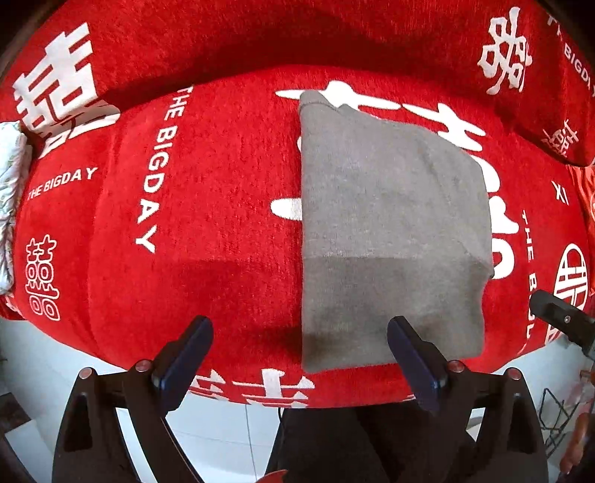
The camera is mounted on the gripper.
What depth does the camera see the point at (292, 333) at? 226 millimeters
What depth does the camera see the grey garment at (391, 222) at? 197 millimeters
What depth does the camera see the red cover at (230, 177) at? 257 millimeters
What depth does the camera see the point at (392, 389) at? 237 millimeters
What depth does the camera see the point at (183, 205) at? 250 millimeters
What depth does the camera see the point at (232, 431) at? 607 millimeters
